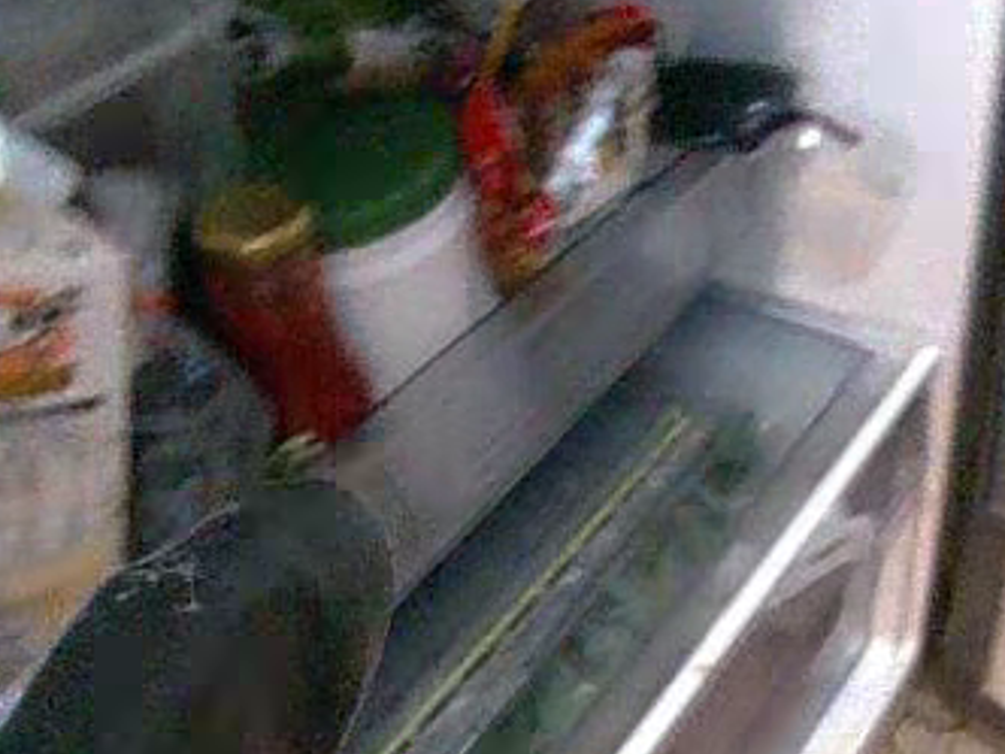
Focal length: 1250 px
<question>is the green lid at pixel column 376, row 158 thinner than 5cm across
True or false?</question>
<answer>False.</answer>
